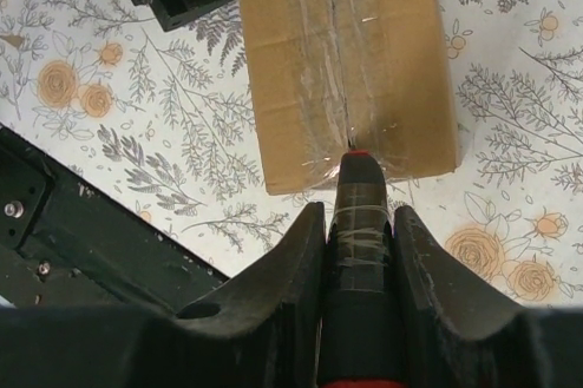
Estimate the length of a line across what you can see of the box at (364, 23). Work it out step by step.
Actual span ≈ 9.5 cm
Endpoints: (246, 41), (438, 12)
Span in pixels = √((438 − 246)² + (41 − 12)²) = 194 px
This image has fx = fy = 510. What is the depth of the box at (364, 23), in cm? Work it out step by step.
Distance = focal length × actual span ÷ span in pixels = 510 × 9.5 ÷ 194 = 25.0 cm
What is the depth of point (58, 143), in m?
0.418
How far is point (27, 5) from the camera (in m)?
0.426
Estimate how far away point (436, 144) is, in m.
0.239
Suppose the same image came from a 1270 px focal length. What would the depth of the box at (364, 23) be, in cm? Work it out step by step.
Distance = focal length × actual span ÷ span in pixels = 1270 × 9.5 ÷ 194 = 62.2 cm
